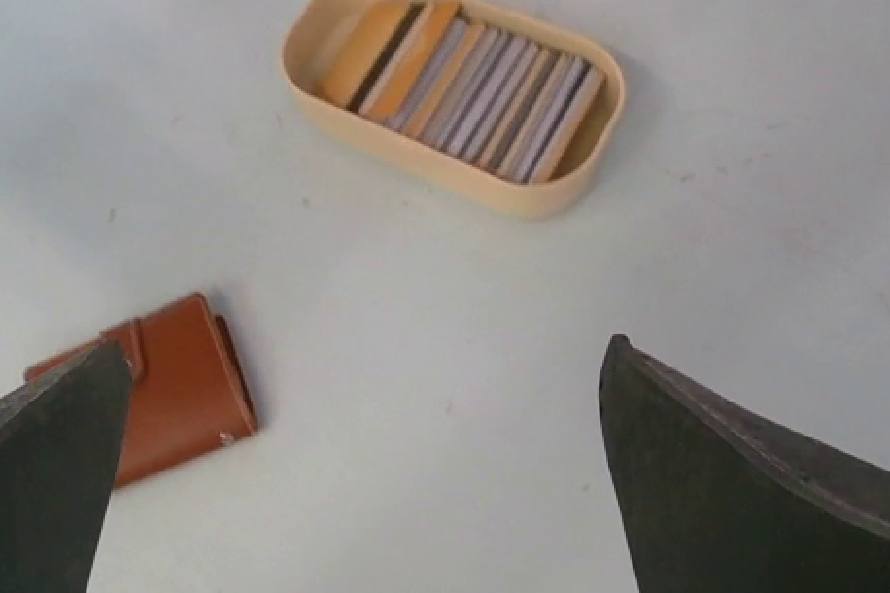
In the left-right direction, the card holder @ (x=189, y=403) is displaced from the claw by 8.9 cm to the left.
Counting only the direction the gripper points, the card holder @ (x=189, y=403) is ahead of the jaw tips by 13.1 cm.
